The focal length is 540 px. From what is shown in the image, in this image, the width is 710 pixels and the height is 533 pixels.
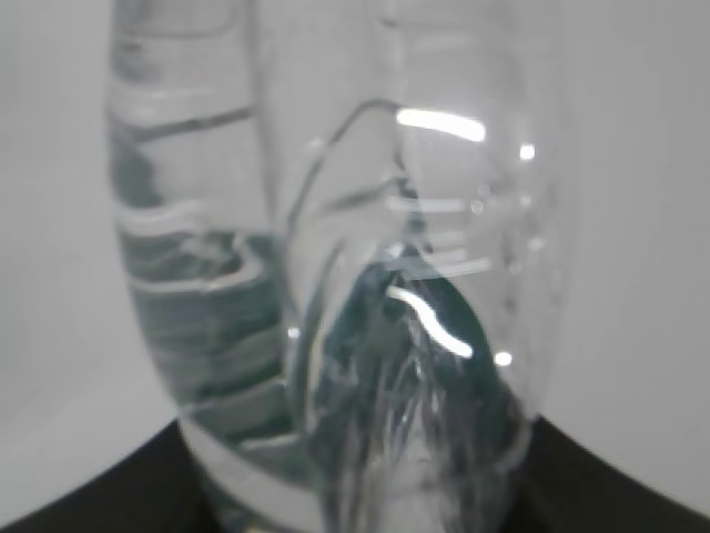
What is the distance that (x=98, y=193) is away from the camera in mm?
285

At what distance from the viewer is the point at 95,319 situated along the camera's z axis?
28.3cm

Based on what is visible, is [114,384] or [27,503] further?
[114,384]

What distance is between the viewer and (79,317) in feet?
0.892

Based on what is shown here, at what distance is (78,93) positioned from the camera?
271 millimetres

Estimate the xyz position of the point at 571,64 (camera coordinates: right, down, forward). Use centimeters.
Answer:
(13.6, -11.5, 34.9)

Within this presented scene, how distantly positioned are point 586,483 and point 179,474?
0.051 m

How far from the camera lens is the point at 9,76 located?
233 mm

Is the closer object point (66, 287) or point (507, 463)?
point (507, 463)

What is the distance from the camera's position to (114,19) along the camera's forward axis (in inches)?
11.70

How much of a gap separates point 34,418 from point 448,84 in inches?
11.31

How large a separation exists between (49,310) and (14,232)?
4.0cm

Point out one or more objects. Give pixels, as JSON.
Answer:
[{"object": "bottle", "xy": [333, 278]}]

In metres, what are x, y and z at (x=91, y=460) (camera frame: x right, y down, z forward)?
(-0.136, 0.109, 0.280)

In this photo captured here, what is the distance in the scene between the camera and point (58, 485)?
25.9 cm

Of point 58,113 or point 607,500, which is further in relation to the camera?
point 58,113

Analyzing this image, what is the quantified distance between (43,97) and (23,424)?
0.146 meters

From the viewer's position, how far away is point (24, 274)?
0.789 ft
